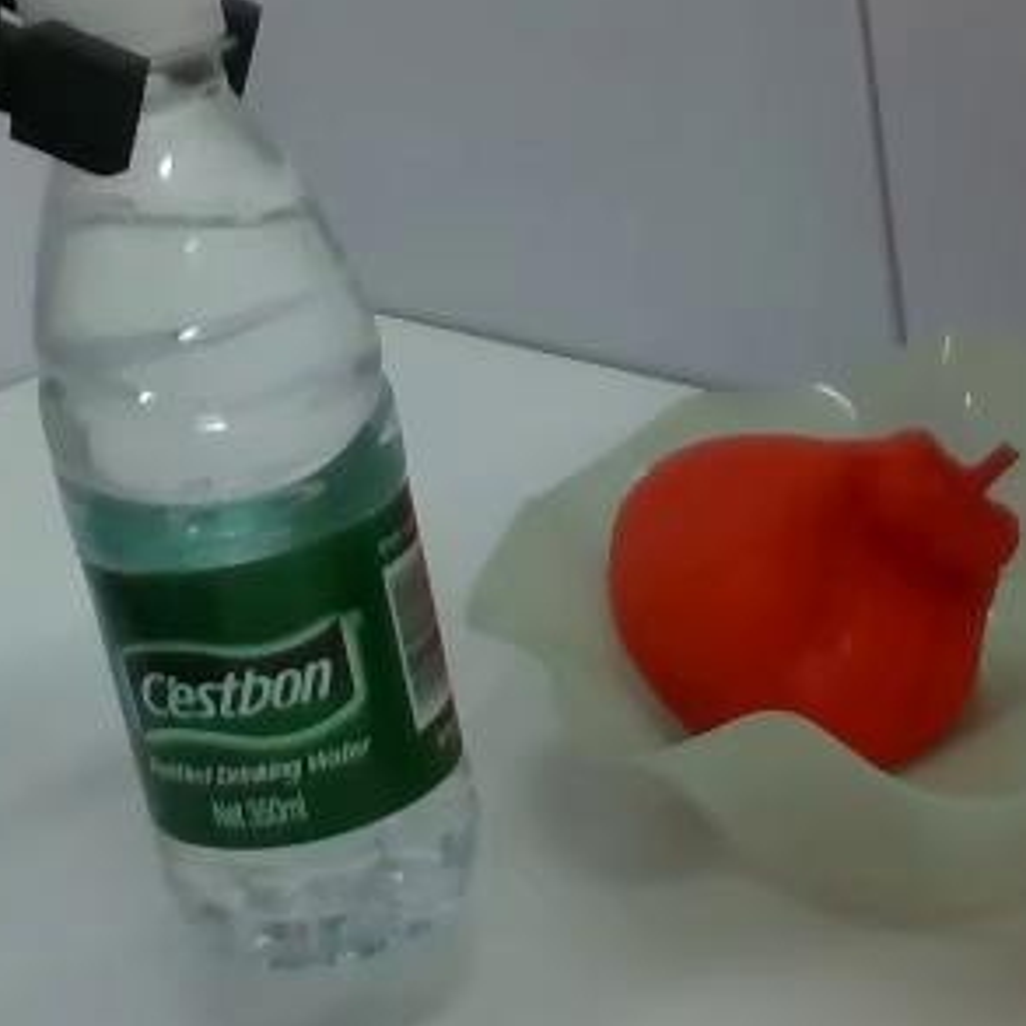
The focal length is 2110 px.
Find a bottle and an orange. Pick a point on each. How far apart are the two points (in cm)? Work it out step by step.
Bottle: pixel (281, 663), depth ≈ 38.0 cm
Orange: pixel (817, 593), depth ≈ 45.5 cm
Difference across the image ≈ 11.4 cm
Depth difference = 45.5 - 38.0 = 7.5 cm
Straight-line distance = √(difference across the image² + depth difference²) = √(11.4² + 7.5²) = 13.6 cm
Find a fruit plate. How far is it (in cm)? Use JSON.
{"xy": [992, 835], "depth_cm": 37.4}
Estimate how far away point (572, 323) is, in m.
0.773
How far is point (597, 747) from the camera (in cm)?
41.9
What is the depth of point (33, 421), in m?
0.871
